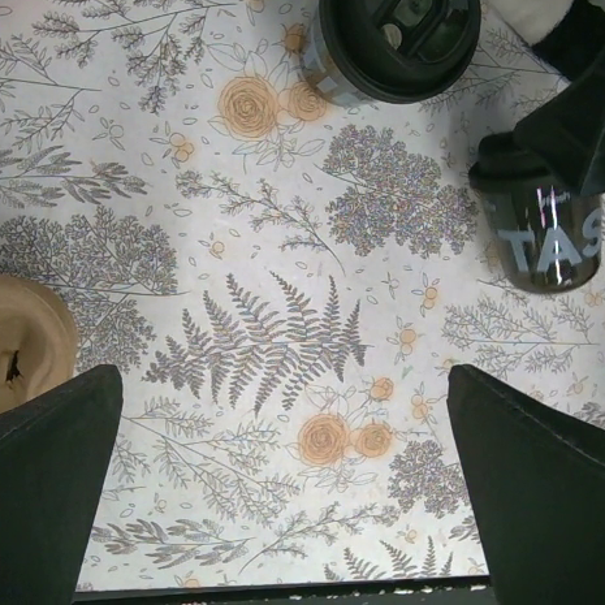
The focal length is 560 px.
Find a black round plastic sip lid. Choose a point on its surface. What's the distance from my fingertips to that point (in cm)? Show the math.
Where the fingertips would meet: pixel (287, 369), depth ≈ 14.9 cm
Black round plastic sip lid: pixel (401, 74), depth ≈ 28.5 cm
Forward = object depth - fingertip depth = 28.5 - 14.9 = 13.6 cm
Right of the fingertips ≈ 5.6 cm
Down from the fingertips ≈ -13.3 cm
Distance = sqrt(forward^2 + right^2 + down^2) = sqrt(13.6^2 + 5.6^2 + (-13.3)^2) = 19.8 cm
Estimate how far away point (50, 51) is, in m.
0.33
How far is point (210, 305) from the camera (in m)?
0.37
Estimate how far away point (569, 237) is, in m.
0.37
